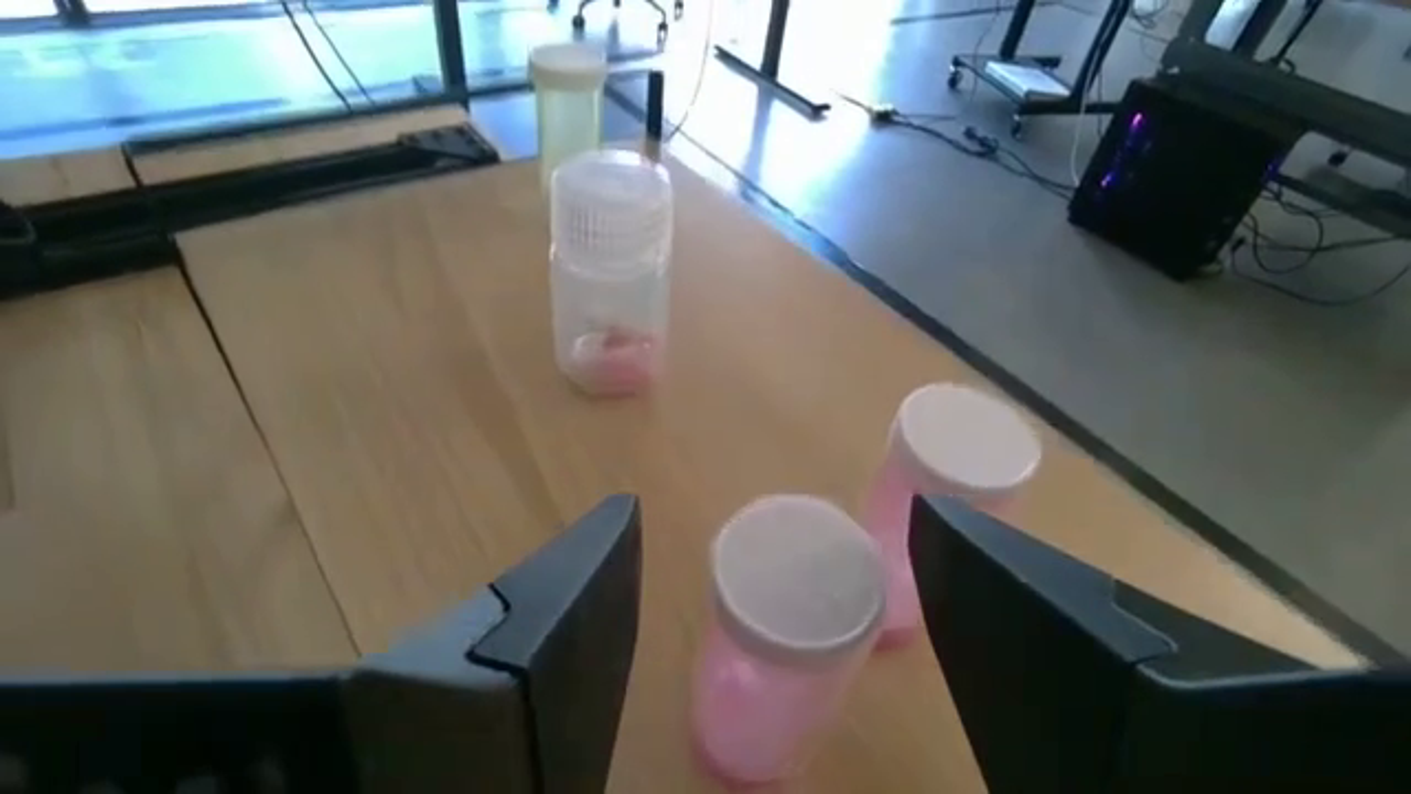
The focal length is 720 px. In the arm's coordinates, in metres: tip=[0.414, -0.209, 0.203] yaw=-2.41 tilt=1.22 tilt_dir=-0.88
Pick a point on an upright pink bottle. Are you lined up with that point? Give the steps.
Upright pink bottle: pixel (790, 629)
Where the gripper would land if lowered straight down: (786, 533)
Error right in the picture ≈ -0.001 m
Error up in the picture ≈ -0.016 m
Picture right, in the arm's axes = (cos(yaw), sin(yaw)) = (cos(-2.41), sin(-2.41)) = (-0.744, -0.668)
Picture up, in the arm's axes = (-sin(yaw), cos(yaw)) = (0.668, -0.744)
Move = error right · picture right + error up · picture up = -0.001 · (-0.744, -0.668) + (-0.016) · (0.668, -0.744) = (-0.010, 0.013) m
Target = tip + move = (0.414, -0.209) + (-0.010, 0.013) = (0.404, -0.196) m
Distance to move = √((-0.010)² + 0.013²) = 0.016 m
Lined up (within 0.02 m)? 0.016 < 0.02, so yes
